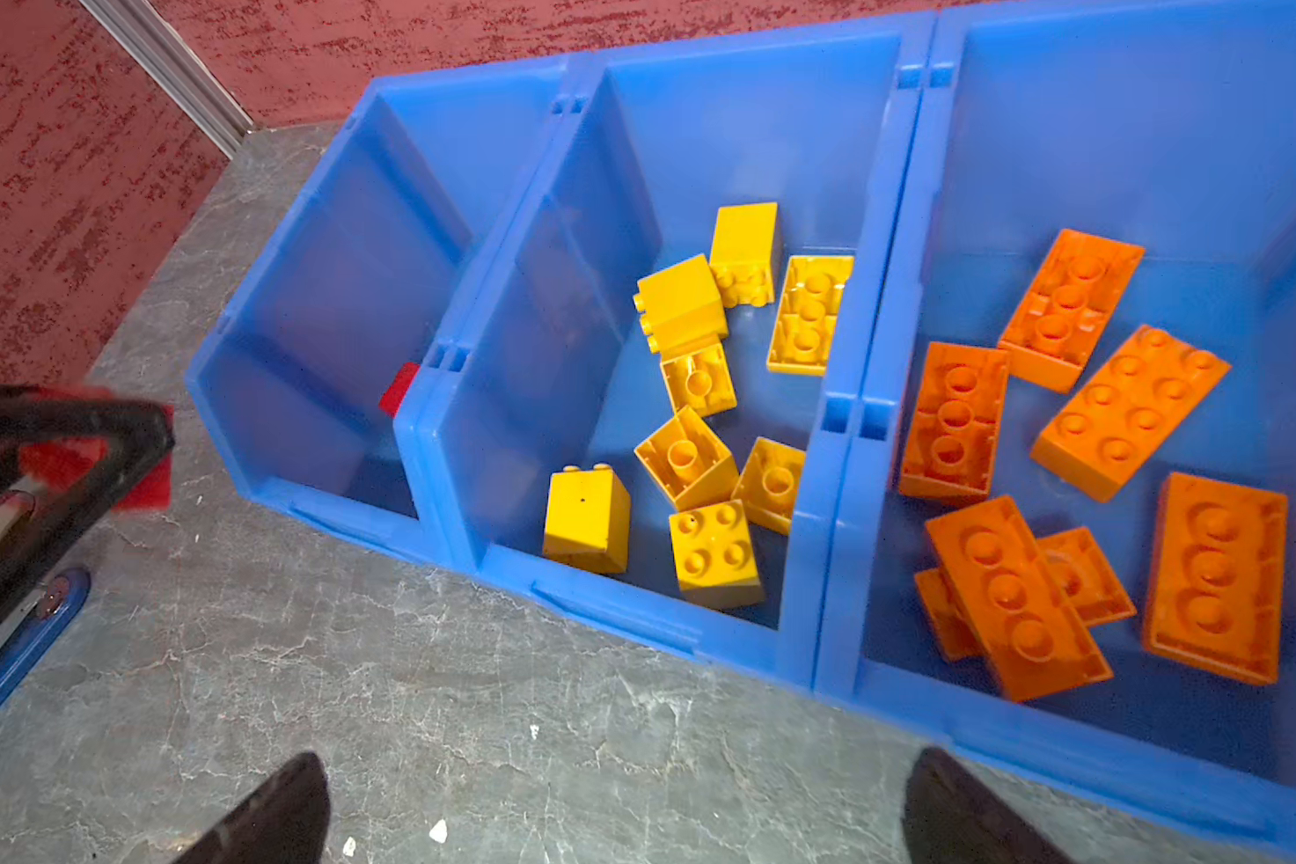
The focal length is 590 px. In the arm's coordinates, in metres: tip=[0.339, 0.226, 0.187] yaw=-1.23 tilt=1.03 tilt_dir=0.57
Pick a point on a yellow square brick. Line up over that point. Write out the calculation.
Yellow square brick: at (767, 492)
Going straight down, the gripper lands at: (754, 807)
Error right in the picture: about 0.025 m
Error up in the picture: about 0.112 m
Picture right, in the arm's axes = (cos(yaw), sin(yaw)) = (cos(-1.23), sin(-1.23)) = (0.334, -0.942)
Picture up, in the arm's axes = (-sin(yaw), cos(yaw)) = (0.942, 0.334)
Move = error right * picture right + error up * picture up = 0.025 * (0.334, -0.942) + 0.112 * (0.942, 0.334) = (0.114, 0.014) m
Goal = tip + move = (0.339, 0.226) + (0.114, 0.014) = (0.453, 0.240) m
Length of the move = sqrt(0.114^2 + 0.014^2) = 0.115 m
Lined up before moving (within 0.02 m)? 0.115 >= 0.02, so no
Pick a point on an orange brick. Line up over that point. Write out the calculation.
Orange brick: at (1219, 550)
Going straight down, the gripper lands at: (754, 807)
Error right in the picture: about 0.173 m
Error up in the picture: about 0.071 m
Picture right, in the arm's axes = (cos(yaw), sin(yaw)) = (cos(-1.23), sin(-1.23)) = (0.334, -0.942)
Picture up, in the arm's axes = (-sin(yaw), cos(yaw)) = (0.942, 0.334)
Move = error right * picture right + error up * picture up = 0.173 * (0.334, -0.942) + 0.071 * (0.942, 0.334) = (0.125, -0.139) m
Goal = tip + move = (0.339, 0.226) + (0.125, -0.139) = (0.464, 0.087) m
Length of the move = sqrt(0.125^2 + (-0.139)^2) = 0.187 m
Lined up before moving (within 0.02 m)? 0.187 >= 0.02, so no
